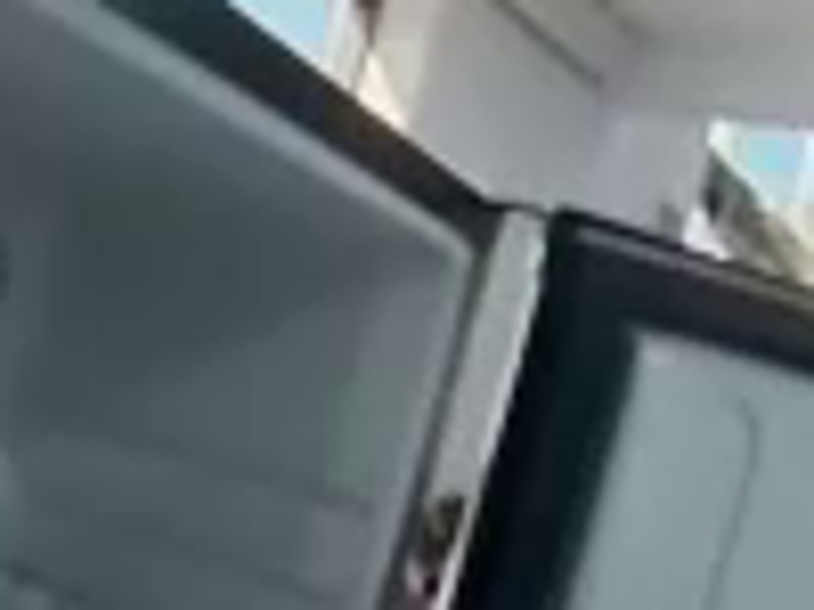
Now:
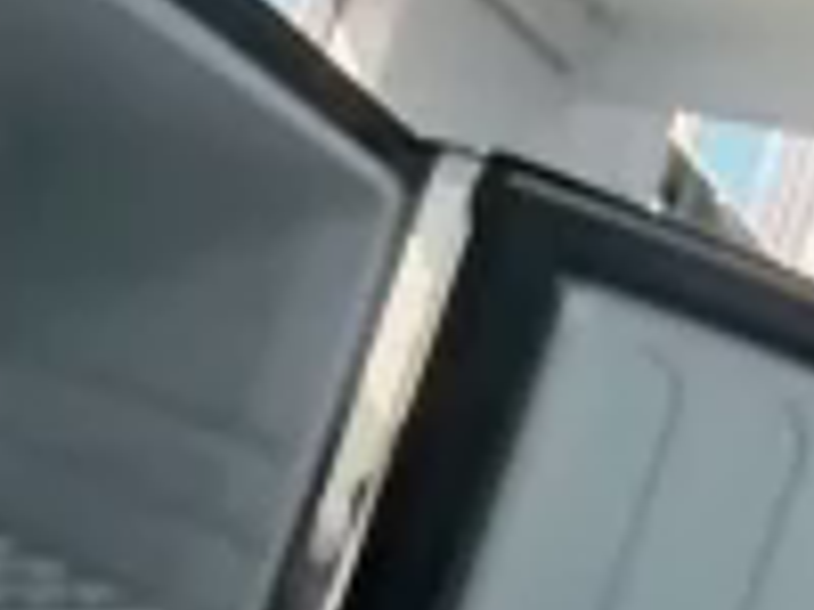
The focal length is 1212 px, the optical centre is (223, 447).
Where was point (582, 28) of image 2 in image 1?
[613, 42]
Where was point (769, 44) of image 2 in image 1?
[802, 48]
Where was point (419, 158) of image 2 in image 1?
[486, 219]
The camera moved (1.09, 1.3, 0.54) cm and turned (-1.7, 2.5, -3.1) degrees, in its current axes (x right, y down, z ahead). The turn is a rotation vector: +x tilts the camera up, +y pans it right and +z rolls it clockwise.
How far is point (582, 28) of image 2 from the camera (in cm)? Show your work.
Match in image 1: (613, 42)
Lens distortion: too large to triangulate
Depth by eye ~ 429.2 cm
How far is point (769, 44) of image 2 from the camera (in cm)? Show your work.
Match in image 1: (802, 48)
Lens distortion: too large to triangulate
Depth by eye ~ 386.1 cm
